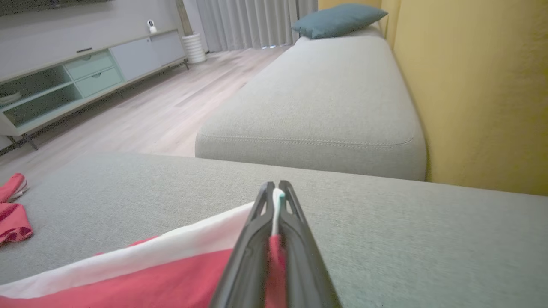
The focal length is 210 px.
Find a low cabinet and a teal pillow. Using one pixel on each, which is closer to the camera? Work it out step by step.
Low cabinet: at (85, 73), depth ≈ 175.0 cm
Teal pillow: at (338, 19), depth ≈ 124.7 cm
Comparison: 124.7 < 175.0
Closer: teal pillow
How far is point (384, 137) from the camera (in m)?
0.416
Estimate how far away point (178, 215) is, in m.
0.267
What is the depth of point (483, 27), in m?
0.278
